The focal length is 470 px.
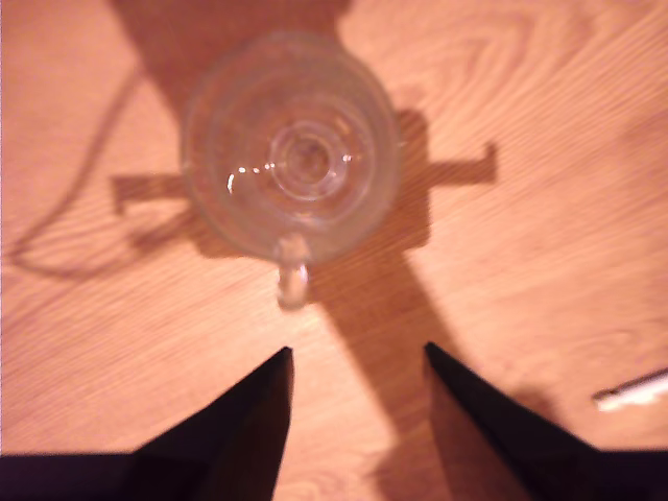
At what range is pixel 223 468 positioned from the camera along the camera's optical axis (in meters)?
0.081

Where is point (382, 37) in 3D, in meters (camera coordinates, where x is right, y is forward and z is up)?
(0.018, 0.235, 0.111)

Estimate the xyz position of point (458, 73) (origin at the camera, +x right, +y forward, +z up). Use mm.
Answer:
(57, 238, 94)

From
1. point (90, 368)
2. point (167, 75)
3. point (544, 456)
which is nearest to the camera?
point (544, 456)

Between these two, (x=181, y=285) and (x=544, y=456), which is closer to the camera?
(x=544, y=456)

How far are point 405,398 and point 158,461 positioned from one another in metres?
0.216

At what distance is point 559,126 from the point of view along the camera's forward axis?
242 millimetres

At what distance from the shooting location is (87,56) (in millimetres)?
235

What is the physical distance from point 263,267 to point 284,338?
0.041m

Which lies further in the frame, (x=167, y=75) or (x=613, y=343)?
(x=613, y=343)

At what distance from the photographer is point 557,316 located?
0.847 ft

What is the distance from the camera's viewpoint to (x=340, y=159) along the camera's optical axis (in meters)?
0.244

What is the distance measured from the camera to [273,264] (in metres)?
0.252

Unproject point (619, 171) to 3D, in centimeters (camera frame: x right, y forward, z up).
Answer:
(14.2, 24.6, 4.6)

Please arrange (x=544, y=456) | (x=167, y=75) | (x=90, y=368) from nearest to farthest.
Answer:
(x=544, y=456) → (x=167, y=75) → (x=90, y=368)

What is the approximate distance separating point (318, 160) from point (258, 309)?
8.6 centimetres

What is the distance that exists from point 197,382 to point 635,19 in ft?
0.966

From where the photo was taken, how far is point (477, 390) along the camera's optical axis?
0.330 ft

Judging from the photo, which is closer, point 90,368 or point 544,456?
point 544,456

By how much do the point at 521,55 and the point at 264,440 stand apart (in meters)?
0.221

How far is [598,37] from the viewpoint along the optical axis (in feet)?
0.773

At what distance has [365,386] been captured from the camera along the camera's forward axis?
0.864 feet

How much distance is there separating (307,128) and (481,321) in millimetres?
139
